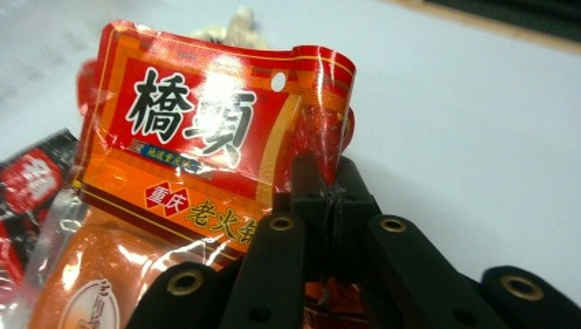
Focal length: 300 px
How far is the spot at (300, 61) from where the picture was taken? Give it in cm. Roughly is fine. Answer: Approximately 11 cm
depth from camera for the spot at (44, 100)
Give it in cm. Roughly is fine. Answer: Approximately 26 cm
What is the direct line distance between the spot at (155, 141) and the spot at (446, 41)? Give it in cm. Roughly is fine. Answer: Approximately 28 cm
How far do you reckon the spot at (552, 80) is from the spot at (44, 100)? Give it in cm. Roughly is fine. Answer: Approximately 44 cm
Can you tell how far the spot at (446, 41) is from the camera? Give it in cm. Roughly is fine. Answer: Approximately 28 cm
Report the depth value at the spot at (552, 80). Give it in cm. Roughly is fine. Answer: Approximately 25 cm
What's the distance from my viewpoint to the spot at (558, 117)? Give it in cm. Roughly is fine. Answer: Approximately 23 cm
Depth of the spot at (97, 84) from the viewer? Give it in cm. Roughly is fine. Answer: Approximately 16 cm
